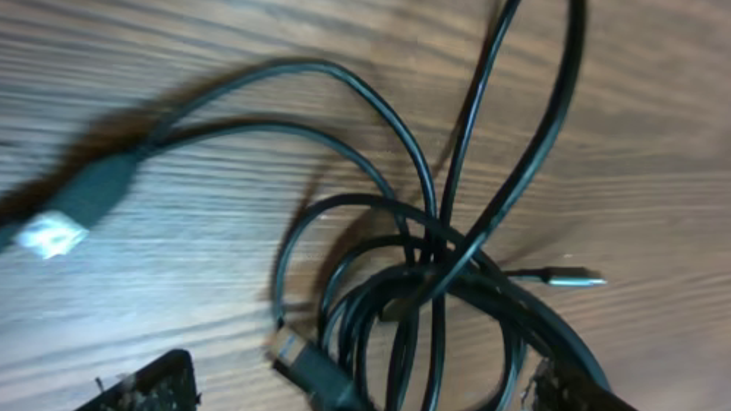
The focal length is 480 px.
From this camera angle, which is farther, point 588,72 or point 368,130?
point 588,72

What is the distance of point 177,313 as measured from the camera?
7.91 inches

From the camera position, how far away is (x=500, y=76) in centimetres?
19.7

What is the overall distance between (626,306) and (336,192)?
0.826 ft

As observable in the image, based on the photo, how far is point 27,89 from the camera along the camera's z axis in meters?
0.141

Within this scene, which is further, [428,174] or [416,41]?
[428,174]

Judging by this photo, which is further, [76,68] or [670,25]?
[670,25]

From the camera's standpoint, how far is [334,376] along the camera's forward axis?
20.2 centimetres

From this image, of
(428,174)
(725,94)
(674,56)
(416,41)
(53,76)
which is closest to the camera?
(53,76)

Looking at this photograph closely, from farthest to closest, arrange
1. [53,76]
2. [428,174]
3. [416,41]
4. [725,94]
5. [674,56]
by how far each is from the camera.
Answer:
[725,94] > [674,56] > [428,174] > [416,41] > [53,76]

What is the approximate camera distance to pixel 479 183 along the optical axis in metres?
0.223

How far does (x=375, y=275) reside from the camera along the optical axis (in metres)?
0.209

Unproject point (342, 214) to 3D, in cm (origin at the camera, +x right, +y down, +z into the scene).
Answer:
(-1.0, 0.4, 20.4)

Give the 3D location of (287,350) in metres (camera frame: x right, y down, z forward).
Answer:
(-0.034, 0.064, 0.209)

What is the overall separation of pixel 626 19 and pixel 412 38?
0.103 metres

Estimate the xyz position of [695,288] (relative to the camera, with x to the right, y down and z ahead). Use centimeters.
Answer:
(25.3, 6.4, 35.7)

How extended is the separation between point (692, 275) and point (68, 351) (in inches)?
15.44

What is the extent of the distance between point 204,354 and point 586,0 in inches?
8.83

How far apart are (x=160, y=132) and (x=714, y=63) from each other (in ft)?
0.862

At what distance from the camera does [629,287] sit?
321 millimetres

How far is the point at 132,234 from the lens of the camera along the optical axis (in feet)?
0.577

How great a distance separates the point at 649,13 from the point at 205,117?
0.633ft

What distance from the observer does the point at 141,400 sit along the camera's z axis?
0.242 ft
